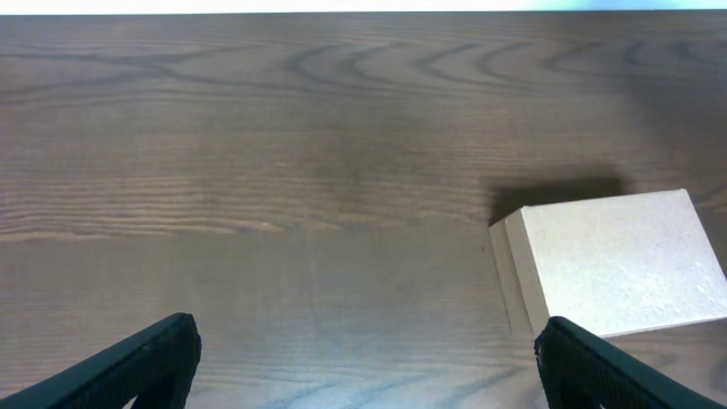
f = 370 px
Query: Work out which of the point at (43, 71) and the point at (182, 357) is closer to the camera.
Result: point at (182, 357)
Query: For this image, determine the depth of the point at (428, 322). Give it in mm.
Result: 451
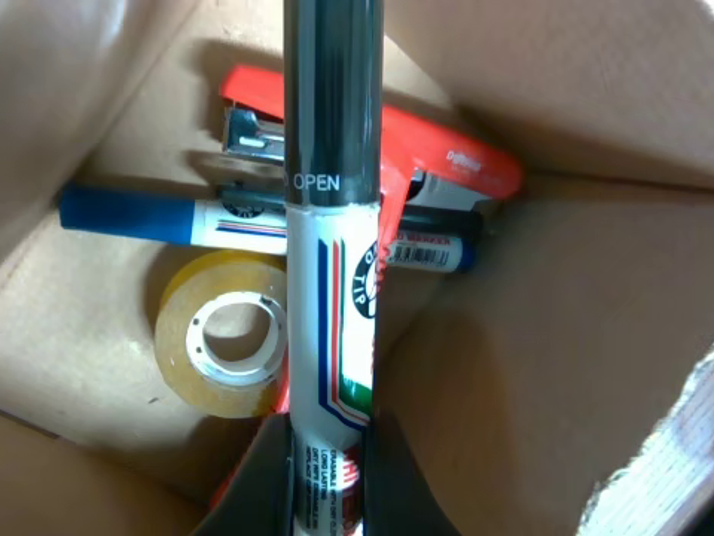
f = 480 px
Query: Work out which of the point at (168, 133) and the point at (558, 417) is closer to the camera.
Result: point at (558, 417)
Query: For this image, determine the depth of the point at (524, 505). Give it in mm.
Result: 121
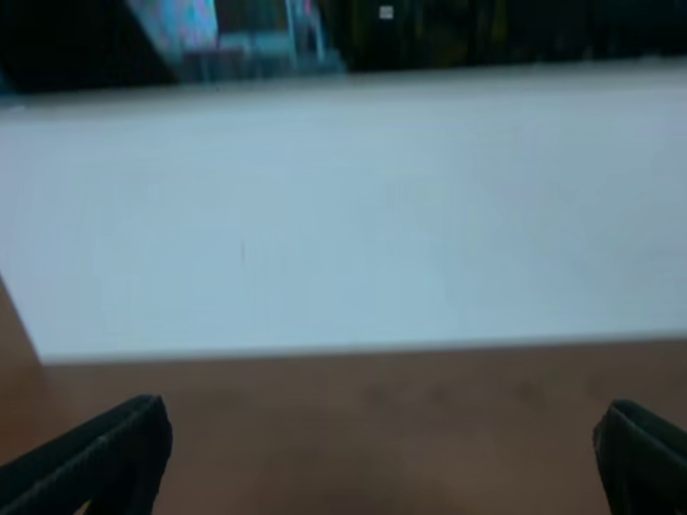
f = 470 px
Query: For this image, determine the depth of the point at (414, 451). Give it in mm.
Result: 537
